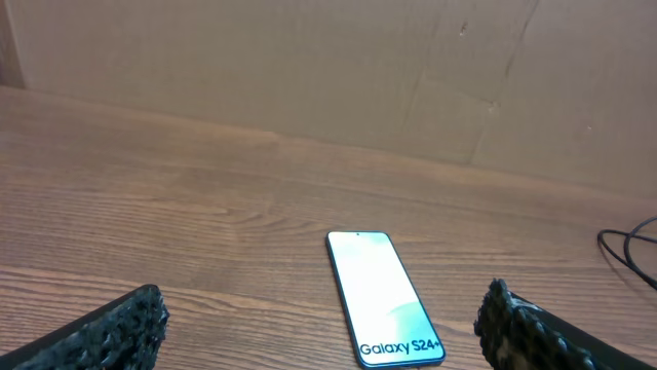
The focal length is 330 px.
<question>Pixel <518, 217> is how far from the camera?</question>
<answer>49.8 cm</answer>
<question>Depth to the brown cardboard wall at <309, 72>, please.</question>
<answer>54.9 cm</answer>
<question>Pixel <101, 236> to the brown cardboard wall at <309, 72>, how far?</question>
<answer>37.9 cm</answer>
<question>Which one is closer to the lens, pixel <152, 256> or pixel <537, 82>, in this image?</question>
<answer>pixel <152, 256></answer>
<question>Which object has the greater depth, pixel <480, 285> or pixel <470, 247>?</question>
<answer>pixel <470, 247></answer>
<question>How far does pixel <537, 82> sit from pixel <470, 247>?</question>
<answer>34.4 cm</answer>
